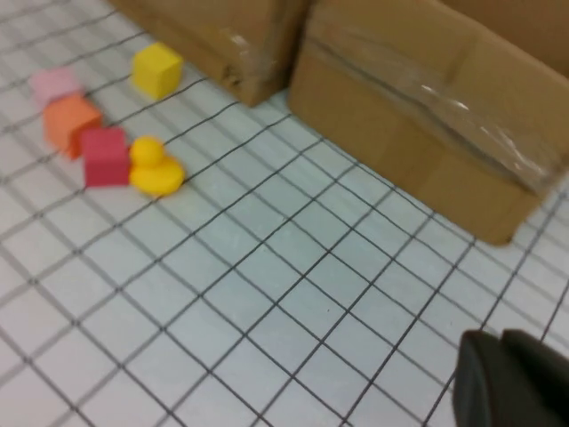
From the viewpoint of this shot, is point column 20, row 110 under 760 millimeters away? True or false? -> True.
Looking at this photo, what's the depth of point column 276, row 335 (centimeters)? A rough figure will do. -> 42 centimeters.
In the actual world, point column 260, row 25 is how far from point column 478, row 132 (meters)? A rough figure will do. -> 0.23 meters.
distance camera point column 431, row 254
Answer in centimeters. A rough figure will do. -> 51 centimeters.
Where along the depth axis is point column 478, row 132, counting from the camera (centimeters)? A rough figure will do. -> 45 centimeters.
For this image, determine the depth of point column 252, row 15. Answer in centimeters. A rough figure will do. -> 52 centimeters.
